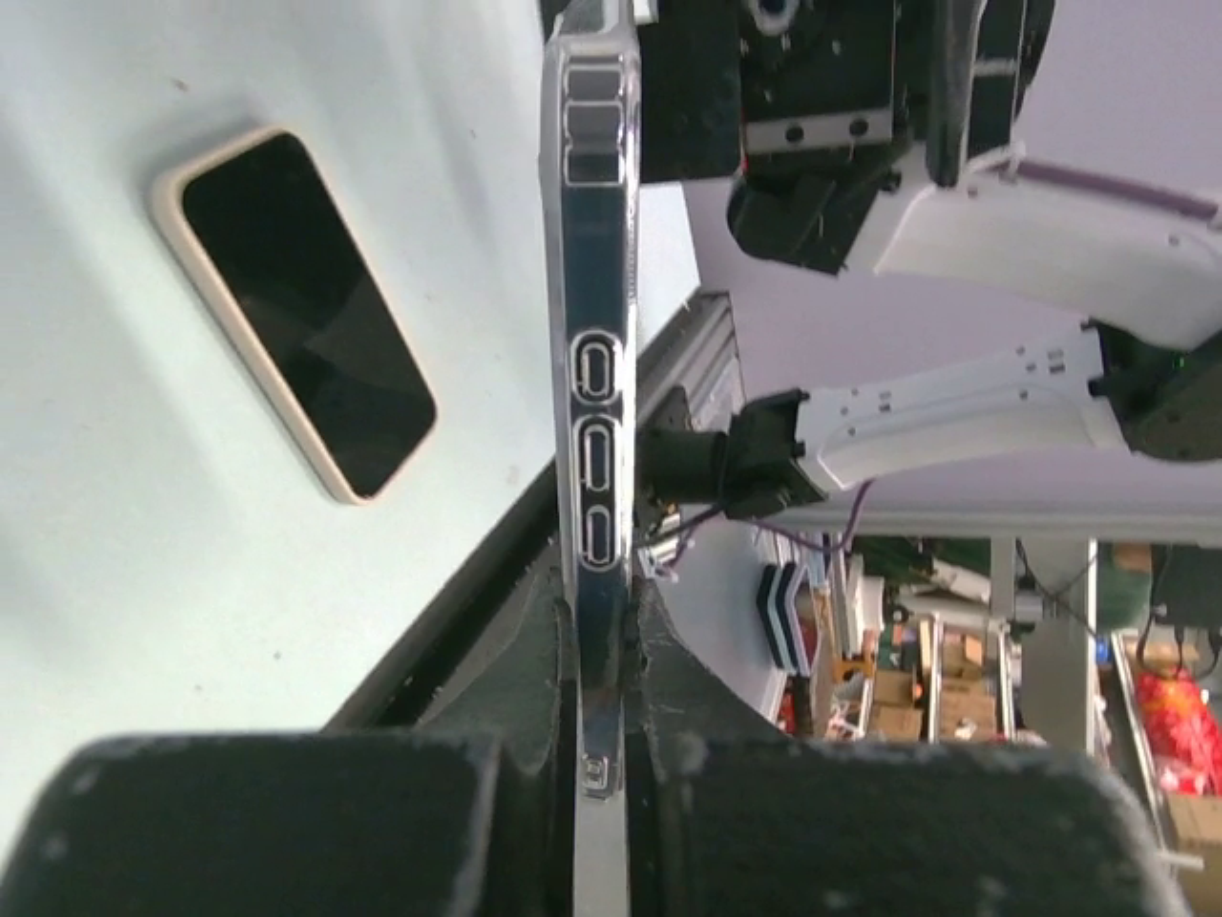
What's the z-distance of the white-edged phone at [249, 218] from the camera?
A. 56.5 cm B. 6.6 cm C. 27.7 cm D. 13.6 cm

C.

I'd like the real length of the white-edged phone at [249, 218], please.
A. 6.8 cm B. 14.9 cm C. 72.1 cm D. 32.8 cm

B.

